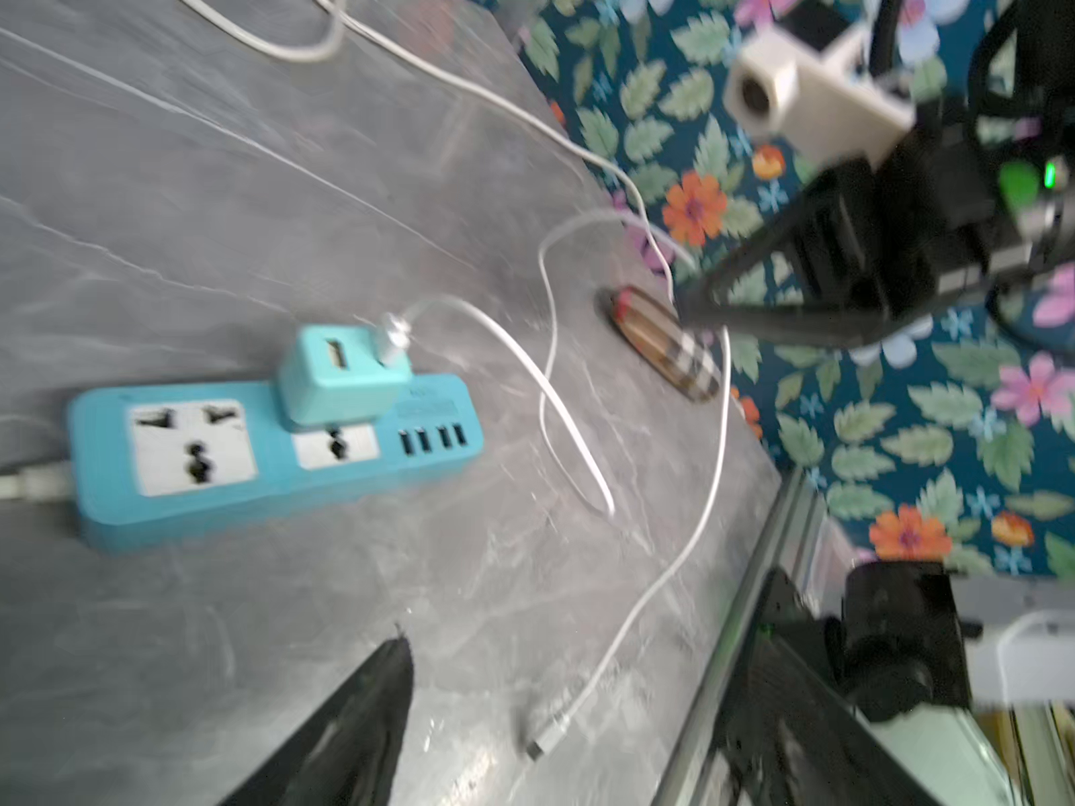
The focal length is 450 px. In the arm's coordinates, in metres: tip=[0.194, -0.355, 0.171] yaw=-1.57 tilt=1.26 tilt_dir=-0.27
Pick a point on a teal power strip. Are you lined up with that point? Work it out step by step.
Teal power strip: pixel (189, 460)
Going straight down, the gripper lands at: (345, 733)
Gap right in the picture ≈ -0.091 m
Gap up in the picture ≈ 0.071 m
Picture right, in the arm's axes = (cos(yaw), sin(yaw)) = (cos(-1.57), sin(-1.57)) = (0.001, -1.000)
Picture up, in the arm's axes = (-sin(yaw), cos(yaw)) = (1.000, 0.001)
Move = gap right × picture right + gap up × picture up = -0.091 × (0.001, -1.000) + 0.071 × (1.000, 0.001) = (0.071, 0.091) m
New position = tip + move = (0.194, -0.355) + (0.071, 0.091) = (0.265, -0.264) m
Length of the move = √(0.071² + 0.091²) = 0.115 m
Lined up (within 0.02 m)? 0.115 ≥ 0.02, so no
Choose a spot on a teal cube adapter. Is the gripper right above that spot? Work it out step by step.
Teal cube adapter: pixel (346, 365)
Going straight down, the gripper lands at: (345, 733)
Gap right in the picture ≈ -0.059 m
Gap up in the picture ≈ 0.104 m
Picture right, in the arm's axes = (cos(yaw), sin(yaw)) = (cos(-1.57), sin(-1.57)) = (0.001, -1.000)
Picture up, in the arm's axes = (-sin(yaw), cos(yaw)) = (1.000, 0.001)
Move = gap right × picture right + gap up × picture up = -0.059 × (0.001, -1.000) + 0.104 × (1.000, 0.001) = (0.104, 0.059) m
New position = tip + move = (0.194, -0.355) + (0.104, 0.059) = (0.298, -0.296) m
Length of the move = √(0.104² + 0.059²) = 0.120 m
Lined up (within 0.02 m)? 0.120 ≥ 0.02, so no
